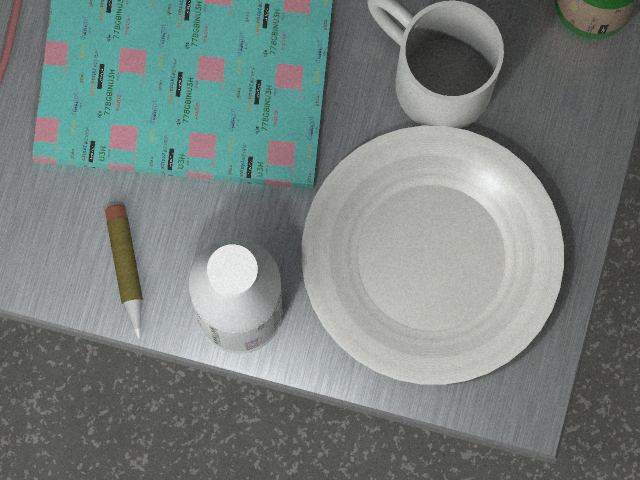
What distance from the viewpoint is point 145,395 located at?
2335 millimetres

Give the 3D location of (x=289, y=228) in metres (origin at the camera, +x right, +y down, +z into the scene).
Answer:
(-0.020, -0.008, 1.615)

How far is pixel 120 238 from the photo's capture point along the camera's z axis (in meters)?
1.60

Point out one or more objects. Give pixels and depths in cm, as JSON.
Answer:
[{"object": "plate", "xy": [432, 255], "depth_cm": 160.9}, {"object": "marker", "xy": [125, 263], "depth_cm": 159.6}]

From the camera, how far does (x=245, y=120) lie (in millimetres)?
1608

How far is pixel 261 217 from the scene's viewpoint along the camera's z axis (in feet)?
5.30

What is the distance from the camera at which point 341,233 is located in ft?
5.27

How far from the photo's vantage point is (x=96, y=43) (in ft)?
5.30

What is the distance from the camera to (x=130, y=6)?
162.1cm

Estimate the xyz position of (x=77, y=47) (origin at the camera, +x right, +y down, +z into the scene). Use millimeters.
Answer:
(-162, -128, 1616)

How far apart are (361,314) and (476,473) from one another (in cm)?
75.9

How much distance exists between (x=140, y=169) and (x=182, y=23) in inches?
4.01

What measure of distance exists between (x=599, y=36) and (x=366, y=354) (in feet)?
0.88

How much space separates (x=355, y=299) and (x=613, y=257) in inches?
31.75

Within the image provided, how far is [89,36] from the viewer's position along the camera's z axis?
1.62 m
